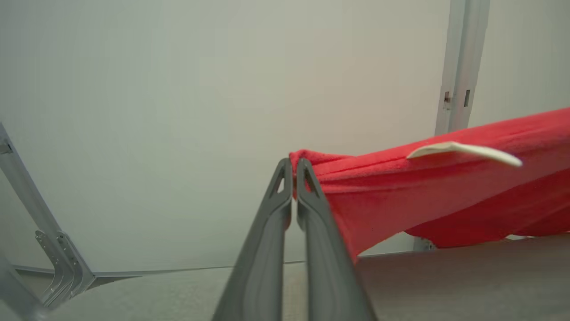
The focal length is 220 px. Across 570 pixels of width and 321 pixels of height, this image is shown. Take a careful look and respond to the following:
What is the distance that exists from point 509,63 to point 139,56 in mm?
718

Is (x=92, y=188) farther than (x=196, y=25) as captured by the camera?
Yes

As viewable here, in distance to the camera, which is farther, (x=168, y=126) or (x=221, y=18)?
(x=168, y=126)

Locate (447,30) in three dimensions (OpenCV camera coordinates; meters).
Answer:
(0.293, -0.219, 0.380)

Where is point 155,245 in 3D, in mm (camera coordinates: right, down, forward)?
(-361, 258, 586)

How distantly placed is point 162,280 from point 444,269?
0.34m

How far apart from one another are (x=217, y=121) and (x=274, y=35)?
200mm

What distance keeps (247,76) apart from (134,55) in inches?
8.72

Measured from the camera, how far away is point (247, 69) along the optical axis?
41.1cm

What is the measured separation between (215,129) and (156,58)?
0.566 ft

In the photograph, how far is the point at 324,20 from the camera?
14.89 inches

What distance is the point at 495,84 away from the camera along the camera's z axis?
16.41 inches

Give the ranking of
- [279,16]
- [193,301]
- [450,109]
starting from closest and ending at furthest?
[193,301] → [279,16] → [450,109]

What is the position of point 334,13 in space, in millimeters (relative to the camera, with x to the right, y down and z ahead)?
(85, -241, 374)

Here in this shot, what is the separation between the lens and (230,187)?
508 millimetres

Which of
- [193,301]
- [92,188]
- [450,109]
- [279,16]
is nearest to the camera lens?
[193,301]

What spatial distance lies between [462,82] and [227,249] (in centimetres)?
66.7

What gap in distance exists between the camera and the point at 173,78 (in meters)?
0.42

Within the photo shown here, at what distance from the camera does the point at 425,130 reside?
0.45m

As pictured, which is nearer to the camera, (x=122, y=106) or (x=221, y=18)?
(x=221, y=18)

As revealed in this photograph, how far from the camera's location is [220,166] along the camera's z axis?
1.605 ft

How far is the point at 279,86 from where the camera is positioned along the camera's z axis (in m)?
0.42

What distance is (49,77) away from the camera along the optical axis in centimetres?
42.0
